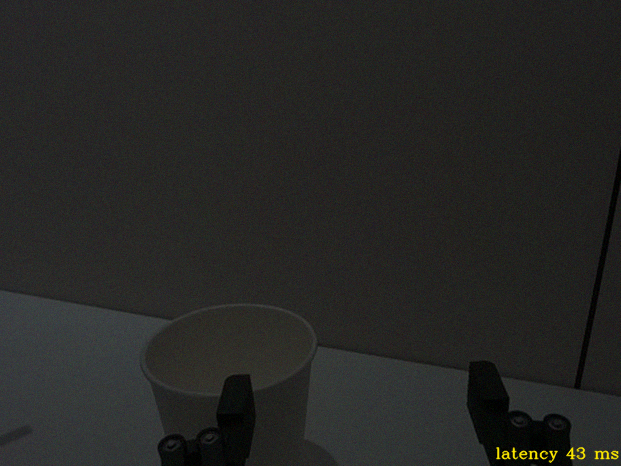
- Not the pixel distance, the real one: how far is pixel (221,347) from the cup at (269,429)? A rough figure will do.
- 8 cm
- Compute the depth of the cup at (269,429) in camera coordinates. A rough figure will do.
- 26 cm
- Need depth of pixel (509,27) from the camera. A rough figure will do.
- 34 cm
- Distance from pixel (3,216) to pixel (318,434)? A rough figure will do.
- 41 cm
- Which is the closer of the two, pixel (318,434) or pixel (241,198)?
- pixel (318,434)
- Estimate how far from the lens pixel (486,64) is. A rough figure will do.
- 36 cm
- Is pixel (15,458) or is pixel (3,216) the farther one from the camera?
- pixel (3,216)
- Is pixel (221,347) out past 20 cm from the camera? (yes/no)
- yes
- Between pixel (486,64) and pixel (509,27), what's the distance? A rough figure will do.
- 3 cm
